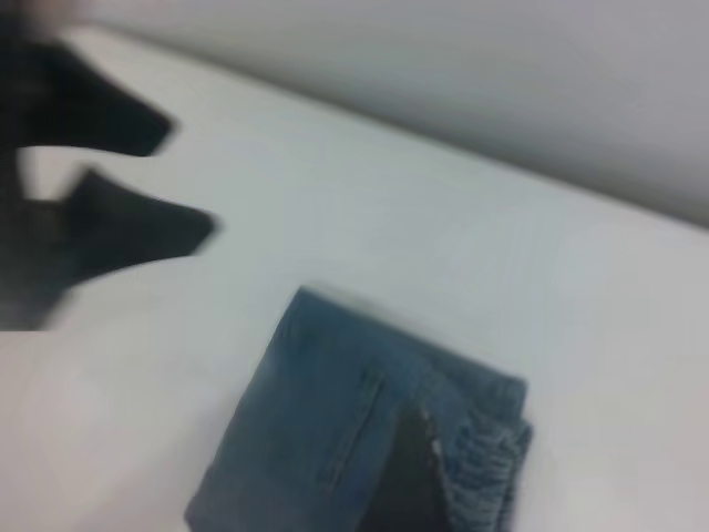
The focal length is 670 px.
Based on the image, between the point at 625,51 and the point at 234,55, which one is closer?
the point at 625,51

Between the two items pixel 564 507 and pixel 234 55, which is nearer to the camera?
pixel 564 507

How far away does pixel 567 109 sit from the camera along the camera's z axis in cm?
67.6

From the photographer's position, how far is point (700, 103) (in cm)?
59.4

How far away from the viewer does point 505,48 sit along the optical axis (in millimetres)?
636

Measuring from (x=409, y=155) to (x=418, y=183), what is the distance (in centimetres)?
3.9

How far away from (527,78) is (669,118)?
0.441 ft

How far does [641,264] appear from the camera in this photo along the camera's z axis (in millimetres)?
655

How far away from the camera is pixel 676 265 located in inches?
25.51

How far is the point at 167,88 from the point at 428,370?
1.706ft

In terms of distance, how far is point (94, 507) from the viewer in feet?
2.128

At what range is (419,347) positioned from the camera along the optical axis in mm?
641

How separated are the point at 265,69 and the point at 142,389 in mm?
427

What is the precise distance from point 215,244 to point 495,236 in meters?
0.308

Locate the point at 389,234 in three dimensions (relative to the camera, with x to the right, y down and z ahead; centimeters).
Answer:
(4.4, -4.0, 72.2)

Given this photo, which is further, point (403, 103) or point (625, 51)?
point (403, 103)

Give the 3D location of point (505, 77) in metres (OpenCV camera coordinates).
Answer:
(0.156, -0.194, 0.673)

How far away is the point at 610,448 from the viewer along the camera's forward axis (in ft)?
1.924

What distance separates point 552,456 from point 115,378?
0.437 meters

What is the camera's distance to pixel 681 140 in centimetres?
65.0

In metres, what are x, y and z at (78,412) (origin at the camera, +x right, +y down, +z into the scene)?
(-0.277, 0.145, 0.697)
